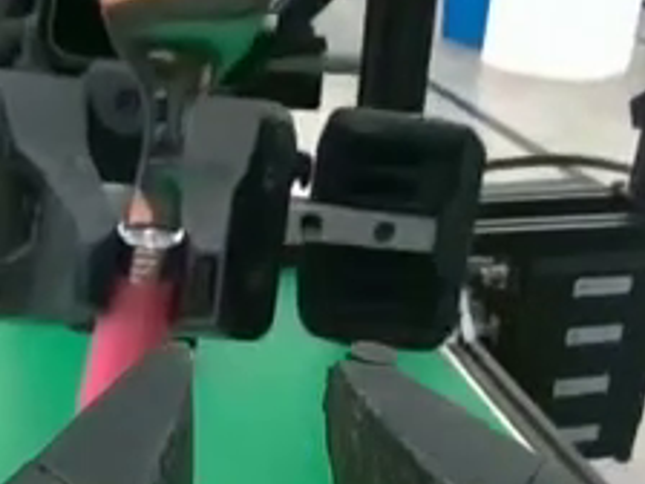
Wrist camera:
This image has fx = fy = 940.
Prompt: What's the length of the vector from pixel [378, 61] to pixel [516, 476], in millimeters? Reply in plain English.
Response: The distance from pixel [378, 61] to pixel [516, 476] is 565 millimeters.

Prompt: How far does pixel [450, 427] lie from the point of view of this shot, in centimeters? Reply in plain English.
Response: Relative to the camera, pixel [450, 427] sits at a depth of 8.4 centimeters.

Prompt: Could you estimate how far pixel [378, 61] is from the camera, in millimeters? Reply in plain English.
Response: In camera coordinates, pixel [378, 61] has a depth of 623 millimeters.

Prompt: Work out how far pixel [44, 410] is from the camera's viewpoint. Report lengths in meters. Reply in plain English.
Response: The range from the camera to pixel [44, 410] is 0.489 meters.

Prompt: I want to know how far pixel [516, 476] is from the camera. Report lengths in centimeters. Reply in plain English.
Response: Pixel [516, 476] lies at roughly 7.5 centimeters from the camera.

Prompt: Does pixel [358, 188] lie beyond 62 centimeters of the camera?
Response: No.

